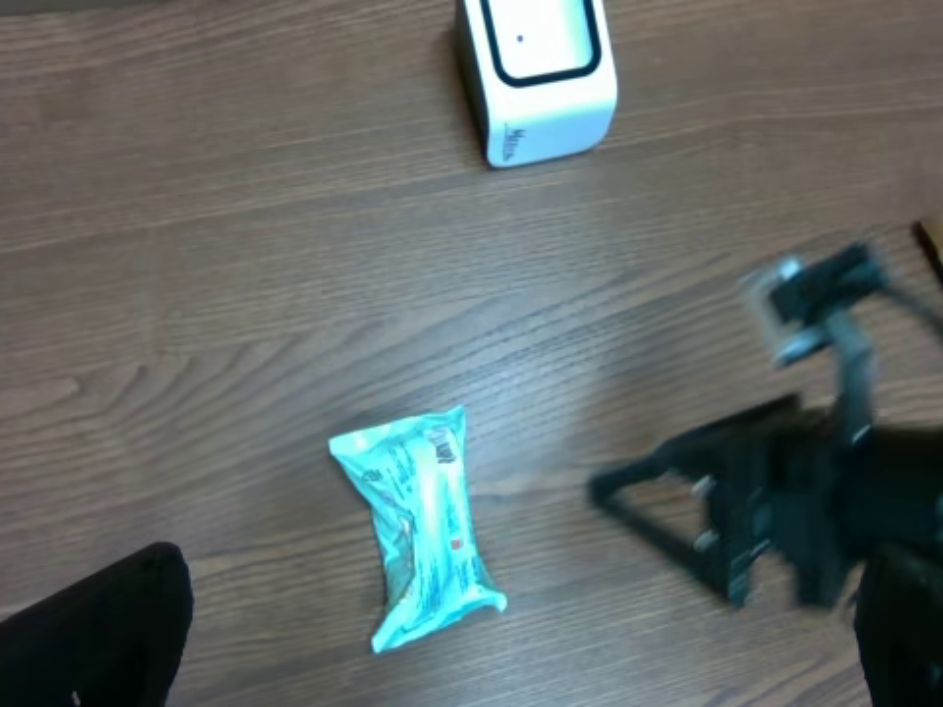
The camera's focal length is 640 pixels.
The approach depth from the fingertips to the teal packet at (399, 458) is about 24.1 centimetres.
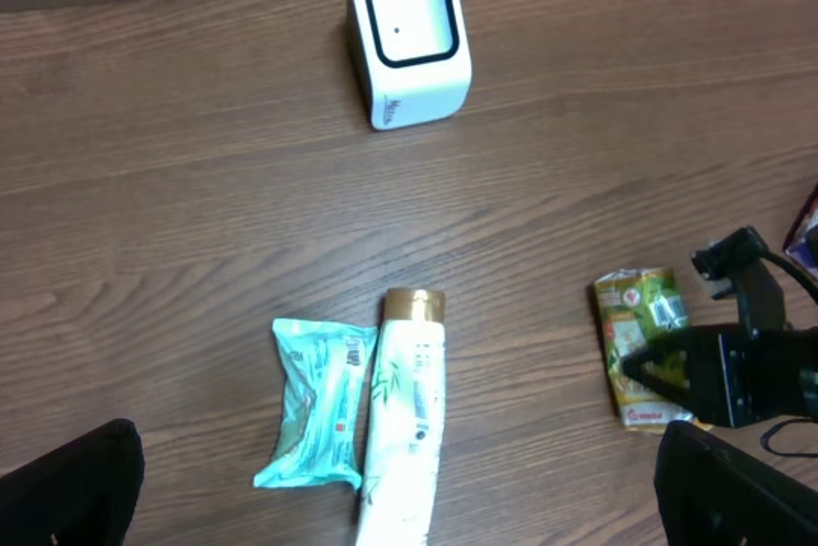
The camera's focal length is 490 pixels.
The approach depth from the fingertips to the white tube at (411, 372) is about 22.9 centimetres.
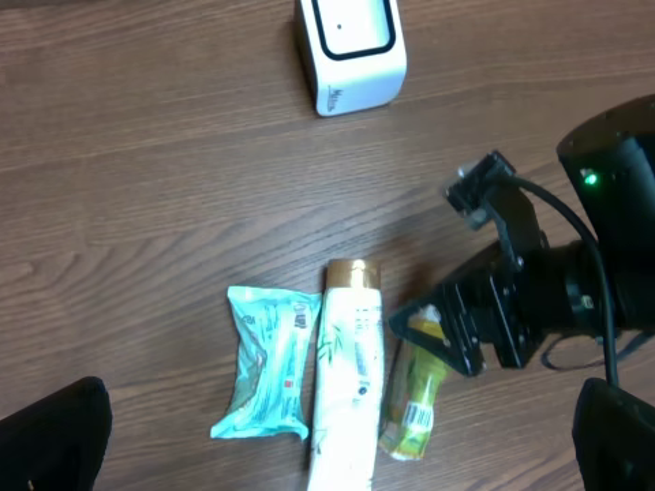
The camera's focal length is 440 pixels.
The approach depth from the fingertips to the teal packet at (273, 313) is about 24.9 centimetres.
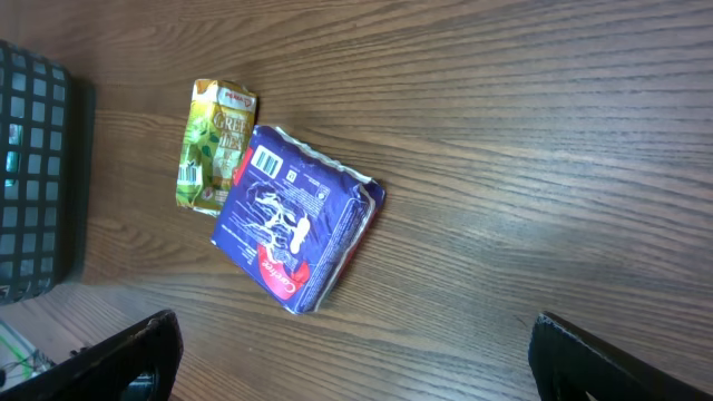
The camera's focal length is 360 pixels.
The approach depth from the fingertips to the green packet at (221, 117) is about 29.4 centimetres.
